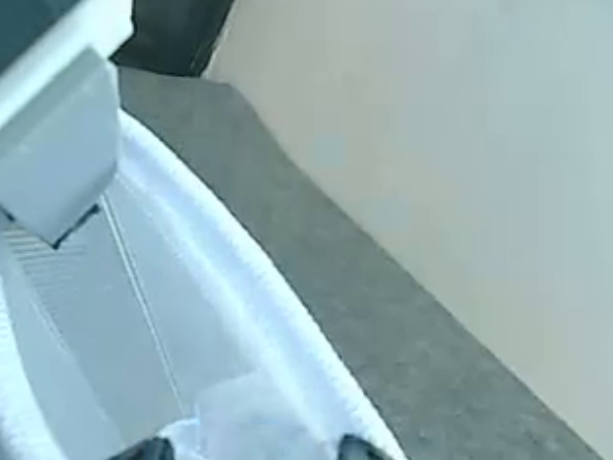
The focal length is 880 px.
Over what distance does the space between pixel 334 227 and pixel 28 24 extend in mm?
518

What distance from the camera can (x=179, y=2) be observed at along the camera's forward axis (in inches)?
29.24

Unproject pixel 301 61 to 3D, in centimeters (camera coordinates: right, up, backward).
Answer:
(-0.4, 12.9, -69.8)

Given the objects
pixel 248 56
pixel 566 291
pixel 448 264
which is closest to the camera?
pixel 566 291

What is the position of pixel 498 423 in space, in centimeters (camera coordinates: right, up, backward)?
(10.7, -10.8, -49.7)

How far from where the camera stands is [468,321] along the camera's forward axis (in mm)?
589

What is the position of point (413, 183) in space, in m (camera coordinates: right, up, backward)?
(0.073, 0.031, -0.615)

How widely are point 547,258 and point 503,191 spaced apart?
0.165 feet

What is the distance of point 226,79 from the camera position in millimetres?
777

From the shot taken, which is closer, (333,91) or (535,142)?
(535,142)

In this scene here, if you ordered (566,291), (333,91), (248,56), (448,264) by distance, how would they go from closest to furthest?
1. (566,291)
2. (448,264)
3. (333,91)
4. (248,56)

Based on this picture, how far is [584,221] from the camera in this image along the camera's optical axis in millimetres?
522

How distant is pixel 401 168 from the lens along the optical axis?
0.623 meters

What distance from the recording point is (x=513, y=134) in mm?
555

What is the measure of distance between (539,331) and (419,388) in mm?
100

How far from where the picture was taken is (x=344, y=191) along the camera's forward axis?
67.1cm

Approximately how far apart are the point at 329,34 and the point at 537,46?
0.182m

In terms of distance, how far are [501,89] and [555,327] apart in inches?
5.82

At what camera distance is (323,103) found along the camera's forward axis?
2.235 feet

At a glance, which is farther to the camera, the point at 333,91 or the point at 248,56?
the point at 248,56

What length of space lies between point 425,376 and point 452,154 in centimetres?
15.8

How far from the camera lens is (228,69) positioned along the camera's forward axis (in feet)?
2.541

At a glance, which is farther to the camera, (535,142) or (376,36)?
(376,36)
